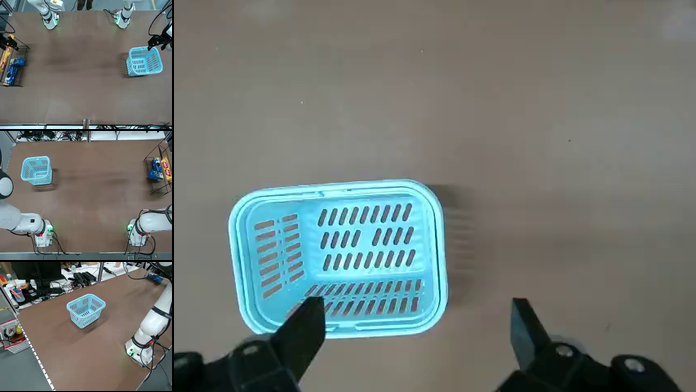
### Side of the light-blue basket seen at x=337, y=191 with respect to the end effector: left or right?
Left

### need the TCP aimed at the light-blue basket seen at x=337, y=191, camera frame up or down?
Up

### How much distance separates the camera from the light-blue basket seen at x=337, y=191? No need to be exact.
About 18 inches

